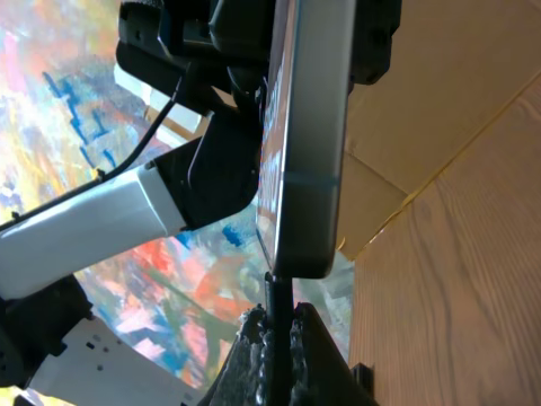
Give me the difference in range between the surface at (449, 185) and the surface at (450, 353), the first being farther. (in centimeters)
25.4 centimetres
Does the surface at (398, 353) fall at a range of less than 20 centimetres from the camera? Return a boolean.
false
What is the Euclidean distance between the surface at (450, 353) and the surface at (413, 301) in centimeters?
13.6 centimetres
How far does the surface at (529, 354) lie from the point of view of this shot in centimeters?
32.9 centimetres
